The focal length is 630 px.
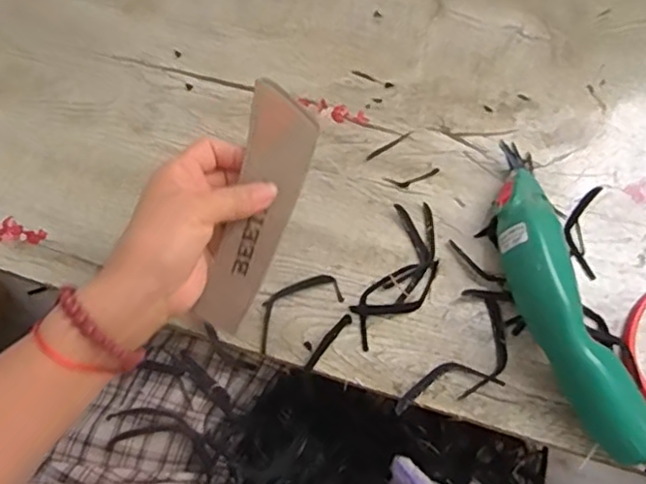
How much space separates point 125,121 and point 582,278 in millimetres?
398

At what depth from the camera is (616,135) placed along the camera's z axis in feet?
1.778

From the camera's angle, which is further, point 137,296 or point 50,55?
point 50,55

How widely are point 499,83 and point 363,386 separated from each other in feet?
0.959

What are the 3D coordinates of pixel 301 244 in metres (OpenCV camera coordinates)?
(-0.017, 0.002, 0.499)

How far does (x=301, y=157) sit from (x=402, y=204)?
5.20 inches

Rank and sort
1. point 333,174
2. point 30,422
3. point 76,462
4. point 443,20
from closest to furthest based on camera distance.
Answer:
point 30,422 < point 76,462 < point 333,174 < point 443,20

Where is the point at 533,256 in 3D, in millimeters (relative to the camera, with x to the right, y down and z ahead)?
(150, 10, 453)

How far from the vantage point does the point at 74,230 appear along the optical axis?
0.501 metres

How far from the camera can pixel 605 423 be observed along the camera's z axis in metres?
0.433

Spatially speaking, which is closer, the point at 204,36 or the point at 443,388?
the point at 443,388

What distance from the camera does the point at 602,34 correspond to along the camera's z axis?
579 millimetres

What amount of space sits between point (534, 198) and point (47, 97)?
0.418 m

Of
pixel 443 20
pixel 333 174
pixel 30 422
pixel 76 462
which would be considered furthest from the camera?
pixel 443 20

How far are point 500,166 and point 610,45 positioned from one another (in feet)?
0.551

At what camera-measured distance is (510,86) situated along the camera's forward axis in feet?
1.829

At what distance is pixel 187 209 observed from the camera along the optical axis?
0.368 meters

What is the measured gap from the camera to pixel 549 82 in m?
0.560

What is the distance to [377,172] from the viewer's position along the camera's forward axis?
1.723ft

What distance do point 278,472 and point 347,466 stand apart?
0.062 metres

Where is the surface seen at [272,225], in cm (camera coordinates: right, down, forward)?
(-3.3, -1.1, 40.4)

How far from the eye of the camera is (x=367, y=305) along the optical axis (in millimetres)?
484

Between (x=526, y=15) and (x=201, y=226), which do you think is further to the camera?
(x=526, y=15)
